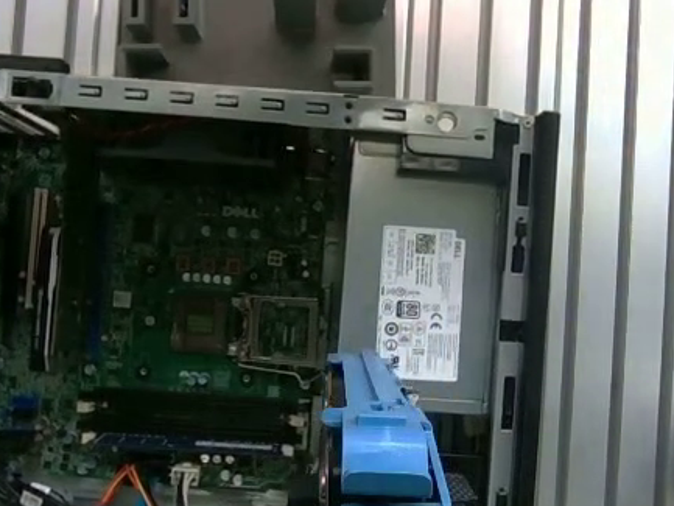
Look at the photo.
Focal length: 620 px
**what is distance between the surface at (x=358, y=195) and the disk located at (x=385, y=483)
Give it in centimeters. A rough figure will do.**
About 21 cm.

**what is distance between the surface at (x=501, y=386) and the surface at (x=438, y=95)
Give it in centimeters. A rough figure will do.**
About 26 cm.

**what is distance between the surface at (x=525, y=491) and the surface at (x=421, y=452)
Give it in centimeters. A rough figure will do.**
About 20 cm.

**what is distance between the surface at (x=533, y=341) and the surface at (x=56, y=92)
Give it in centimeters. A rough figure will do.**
About 26 cm.

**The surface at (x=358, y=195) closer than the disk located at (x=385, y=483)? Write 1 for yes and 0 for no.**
0

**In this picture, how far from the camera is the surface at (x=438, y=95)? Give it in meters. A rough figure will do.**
About 0.49 m.

